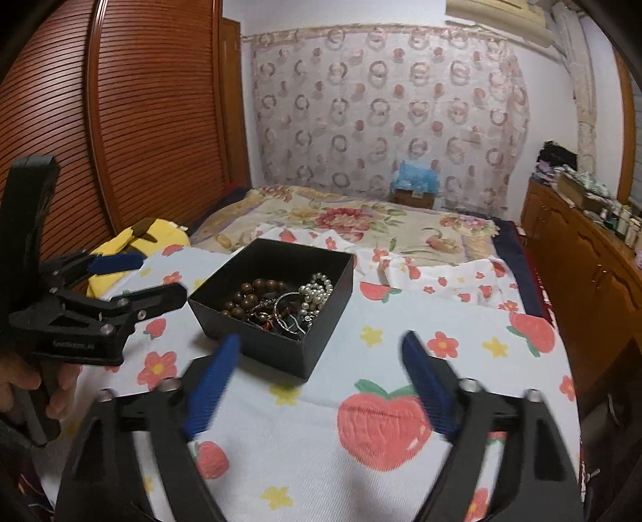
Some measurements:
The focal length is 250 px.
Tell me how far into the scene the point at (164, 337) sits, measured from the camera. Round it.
Roughly 25 cm.
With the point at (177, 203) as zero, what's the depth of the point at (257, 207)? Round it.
Just about 23 cm.
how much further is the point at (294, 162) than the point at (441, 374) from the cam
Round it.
Around 201 cm, I think.
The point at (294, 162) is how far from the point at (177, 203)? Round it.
It comes to 137 cm.
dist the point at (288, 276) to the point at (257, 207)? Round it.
Estimated: 98 cm.
